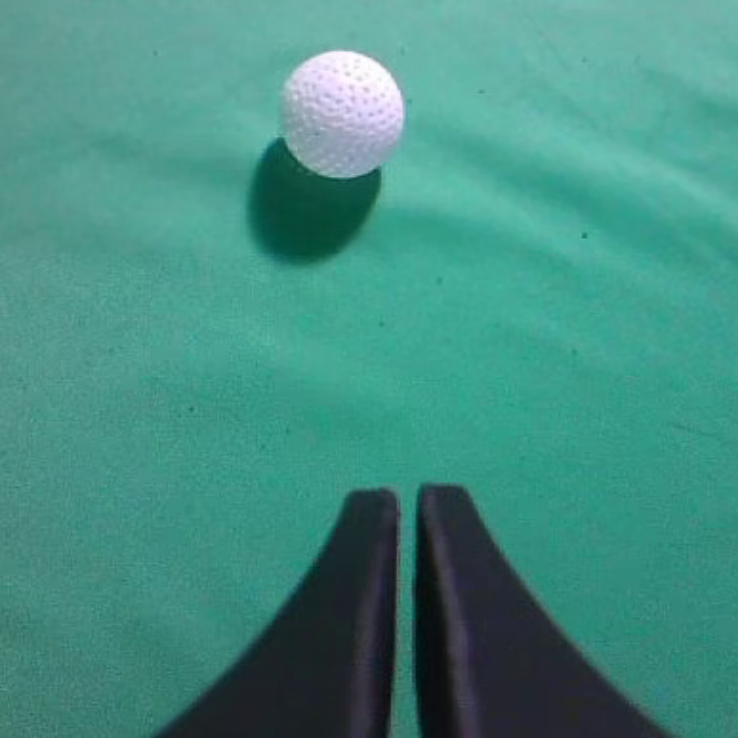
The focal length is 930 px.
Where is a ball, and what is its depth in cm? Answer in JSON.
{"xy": [344, 107], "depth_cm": 25.8}
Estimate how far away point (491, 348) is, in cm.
27.4
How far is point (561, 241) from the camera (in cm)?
28.5
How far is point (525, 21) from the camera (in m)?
0.305
